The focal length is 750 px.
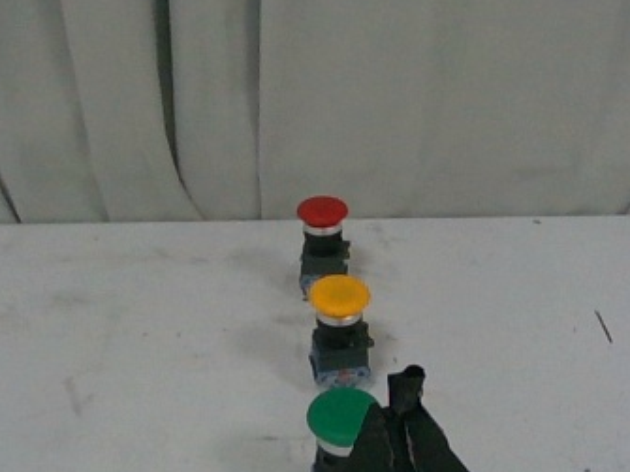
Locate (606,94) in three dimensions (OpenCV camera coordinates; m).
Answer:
(0.237, -0.115, 0.613)

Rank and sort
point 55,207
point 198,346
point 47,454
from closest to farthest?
point 47,454 < point 198,346 < point 55,207

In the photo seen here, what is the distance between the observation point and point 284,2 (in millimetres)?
561

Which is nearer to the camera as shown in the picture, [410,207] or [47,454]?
[47,454]

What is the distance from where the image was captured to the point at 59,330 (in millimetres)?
558

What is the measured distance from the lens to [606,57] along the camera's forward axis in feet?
1.950

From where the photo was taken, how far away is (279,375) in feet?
1.675

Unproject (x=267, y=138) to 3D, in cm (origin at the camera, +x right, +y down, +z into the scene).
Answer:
(-4.0, -8.2, 62.9)

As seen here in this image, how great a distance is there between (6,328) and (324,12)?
33.9cm

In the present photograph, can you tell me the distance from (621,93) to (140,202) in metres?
0.421

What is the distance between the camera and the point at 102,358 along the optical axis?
1.737 feet

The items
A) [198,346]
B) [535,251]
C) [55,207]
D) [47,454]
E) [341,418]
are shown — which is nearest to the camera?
[341,418]

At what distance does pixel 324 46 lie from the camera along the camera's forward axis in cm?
58.4

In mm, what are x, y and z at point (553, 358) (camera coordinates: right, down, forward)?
(165, 85, 519)

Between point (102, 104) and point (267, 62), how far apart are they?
14.0cm

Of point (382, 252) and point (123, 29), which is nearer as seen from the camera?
point (123, 29)

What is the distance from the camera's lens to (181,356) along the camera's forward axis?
529mm

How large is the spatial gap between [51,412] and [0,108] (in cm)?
27.2

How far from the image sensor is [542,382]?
19.62 inches

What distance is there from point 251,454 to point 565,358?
0.746ft

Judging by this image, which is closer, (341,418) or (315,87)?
(341,418)

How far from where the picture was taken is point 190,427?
1.539 feet

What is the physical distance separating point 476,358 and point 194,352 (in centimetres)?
19.9
